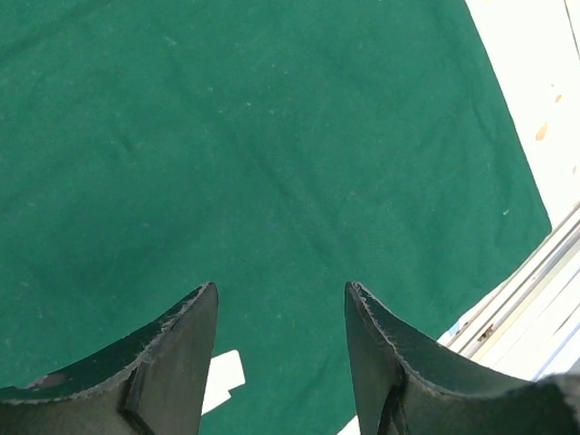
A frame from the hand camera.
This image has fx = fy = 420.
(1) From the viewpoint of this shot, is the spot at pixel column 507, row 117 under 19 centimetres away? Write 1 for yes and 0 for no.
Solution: 0
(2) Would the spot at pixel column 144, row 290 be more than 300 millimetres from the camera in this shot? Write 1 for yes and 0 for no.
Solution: 0
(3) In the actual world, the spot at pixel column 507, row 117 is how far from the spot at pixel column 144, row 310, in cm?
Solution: 28.6 centimetres
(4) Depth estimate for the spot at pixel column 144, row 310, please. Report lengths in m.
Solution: Roughly 0.233 metres from the viewpoint.
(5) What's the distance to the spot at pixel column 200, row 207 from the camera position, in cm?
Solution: Around 23.7 centimetres.
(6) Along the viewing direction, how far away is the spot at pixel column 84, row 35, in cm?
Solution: The depth is 20.5 centimetres.
